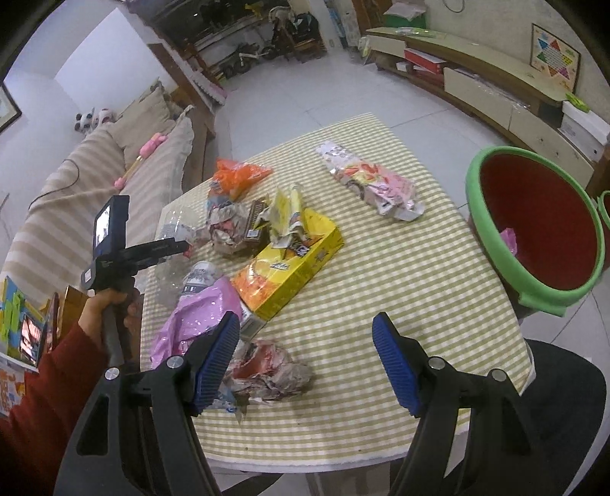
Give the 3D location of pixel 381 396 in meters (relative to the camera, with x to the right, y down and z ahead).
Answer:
(0.075, 0.137, 0.193)

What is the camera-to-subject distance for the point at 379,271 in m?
0.26

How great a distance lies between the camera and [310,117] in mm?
1348

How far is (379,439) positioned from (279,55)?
14.916 ft

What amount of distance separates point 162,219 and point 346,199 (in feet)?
1.44

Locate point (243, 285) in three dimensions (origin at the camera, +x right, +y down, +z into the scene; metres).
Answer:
(-0.071, 0.033, 0.266)

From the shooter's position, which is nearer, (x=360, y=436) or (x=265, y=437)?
(x=360, y=436)

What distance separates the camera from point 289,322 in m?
0.26

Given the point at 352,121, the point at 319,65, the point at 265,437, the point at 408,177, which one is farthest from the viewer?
the point at 319,65

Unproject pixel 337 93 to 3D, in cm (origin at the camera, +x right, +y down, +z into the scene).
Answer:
(24.5, -122.7, 143.3)

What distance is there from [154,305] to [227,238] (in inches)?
8.39

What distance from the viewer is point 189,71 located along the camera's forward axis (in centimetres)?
180.5

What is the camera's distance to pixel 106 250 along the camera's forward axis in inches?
8.16

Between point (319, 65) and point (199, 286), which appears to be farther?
point (319, 65)

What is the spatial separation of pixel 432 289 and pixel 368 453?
185mm

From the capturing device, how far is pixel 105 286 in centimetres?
21.0

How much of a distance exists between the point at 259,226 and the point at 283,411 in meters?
0.22

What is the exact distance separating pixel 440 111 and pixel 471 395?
149.1 centimetres

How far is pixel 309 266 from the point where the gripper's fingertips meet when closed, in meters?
0.14

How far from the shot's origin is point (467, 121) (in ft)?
2.93

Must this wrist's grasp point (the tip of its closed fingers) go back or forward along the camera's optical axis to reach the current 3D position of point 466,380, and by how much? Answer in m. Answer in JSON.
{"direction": "back", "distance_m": 0.070}

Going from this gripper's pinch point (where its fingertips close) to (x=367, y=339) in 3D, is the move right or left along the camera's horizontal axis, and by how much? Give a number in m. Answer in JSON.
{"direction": "right", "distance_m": 0.064}

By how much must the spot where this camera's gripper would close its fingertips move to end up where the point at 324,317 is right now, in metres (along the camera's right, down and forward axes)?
(0.021, 0.030, 0.124)

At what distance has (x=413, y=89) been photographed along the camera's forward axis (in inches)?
46.30

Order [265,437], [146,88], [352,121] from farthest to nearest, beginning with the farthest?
1. [146,88]
2. [352,121]
3. [265,437]

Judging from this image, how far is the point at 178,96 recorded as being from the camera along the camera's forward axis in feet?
4.41

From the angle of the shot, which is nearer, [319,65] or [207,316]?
[207,316]
